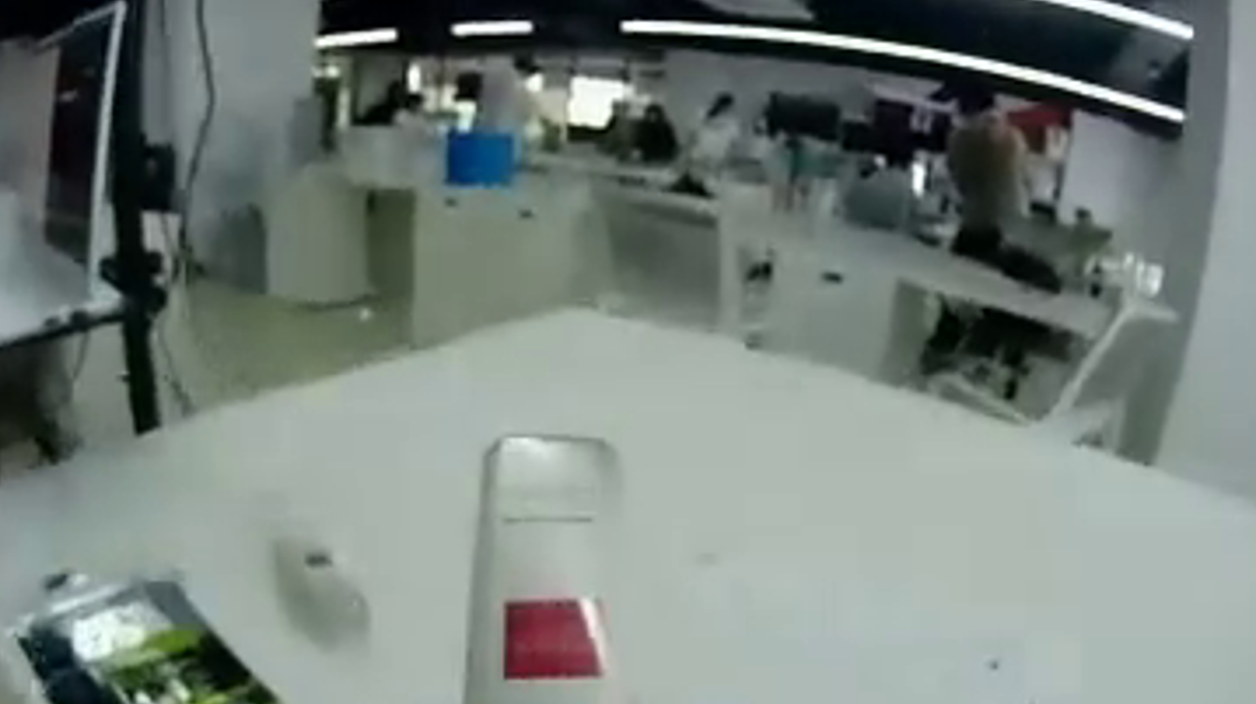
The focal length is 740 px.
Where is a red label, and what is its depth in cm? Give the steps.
Position in the image: (544, 628)
Edge pixels: (505, 639), (596, 639)
Apparent size = 596 - 505 = 91 px
True size ≈ 1.5 cm
Distance = focal length * true size / apparent size = 740 * 1.5 / 91 = 12.2 cm
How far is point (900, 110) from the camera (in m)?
4.254
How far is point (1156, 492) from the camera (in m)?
0.675
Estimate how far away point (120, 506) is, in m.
0.490
